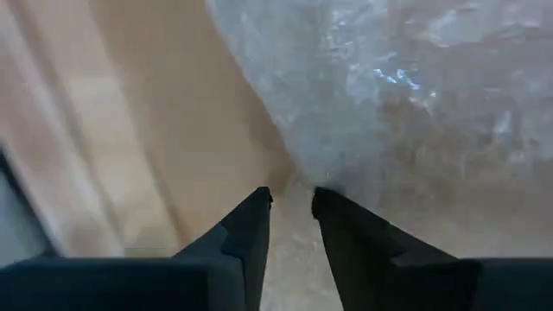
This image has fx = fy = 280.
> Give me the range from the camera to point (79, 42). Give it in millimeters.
99 millimeters
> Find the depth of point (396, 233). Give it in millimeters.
69 millimeters
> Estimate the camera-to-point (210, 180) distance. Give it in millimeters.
100 millimeters
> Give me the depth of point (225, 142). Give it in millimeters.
96 millimeters
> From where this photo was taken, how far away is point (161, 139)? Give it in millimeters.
102 millimeters
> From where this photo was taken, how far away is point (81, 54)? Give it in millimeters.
101 millimeters
